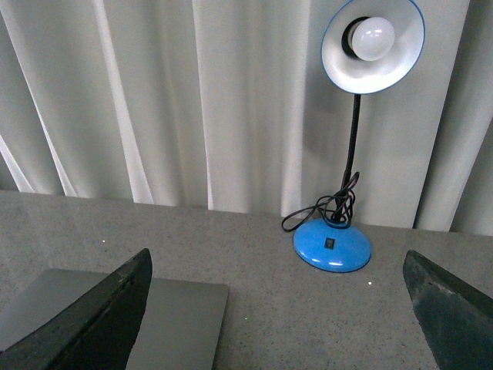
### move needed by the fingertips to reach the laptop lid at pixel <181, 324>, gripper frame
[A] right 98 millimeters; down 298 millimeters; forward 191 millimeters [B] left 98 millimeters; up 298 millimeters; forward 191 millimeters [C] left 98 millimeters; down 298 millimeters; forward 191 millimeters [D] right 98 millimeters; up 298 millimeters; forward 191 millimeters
C

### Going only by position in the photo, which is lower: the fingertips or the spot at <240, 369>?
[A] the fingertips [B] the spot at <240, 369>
B

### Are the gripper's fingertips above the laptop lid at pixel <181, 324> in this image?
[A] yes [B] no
A

